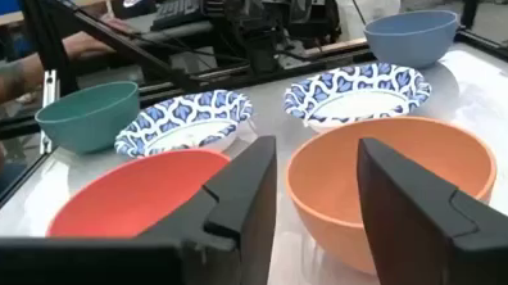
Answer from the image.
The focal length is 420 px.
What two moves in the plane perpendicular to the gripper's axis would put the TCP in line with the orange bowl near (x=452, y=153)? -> It's 128 mm right and 110 mm down.
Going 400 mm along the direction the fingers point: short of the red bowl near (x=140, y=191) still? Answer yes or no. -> No
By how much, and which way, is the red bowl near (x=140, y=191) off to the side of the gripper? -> About 138 mm left.
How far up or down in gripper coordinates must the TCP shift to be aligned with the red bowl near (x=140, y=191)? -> It's 174 mm down in the gripper's frame.
